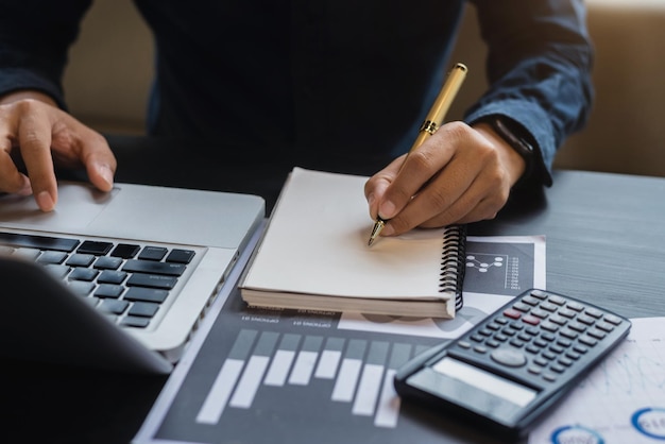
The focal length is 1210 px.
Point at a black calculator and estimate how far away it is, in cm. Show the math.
Pixel: (513, 361)
Edge pixels: (405, 399), (626, 319)
Size in the image = sqrt((626 - 405)^2 + (399 - 319)^2) = 235 px
True size: about 12.9 cm
Distance from the camera = focal length * true size / size in the image = 1210 * 12.9 / 235 = 66.4 cm
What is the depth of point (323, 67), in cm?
109.1
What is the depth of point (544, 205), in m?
0.874
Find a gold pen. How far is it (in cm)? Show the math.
Pixel: (431, 124)
Edge pixels: (368, 243), (463, 65)
Size in the image = sqrt((463 - 368)^2 + (243 - 65)^2) = 202 px
True size: about 14.1 cm
Distance from the camera = focal length * true size / size in the image = 1210 * 14.1 / 202 = 84.5 cm
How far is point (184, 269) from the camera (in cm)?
74.1
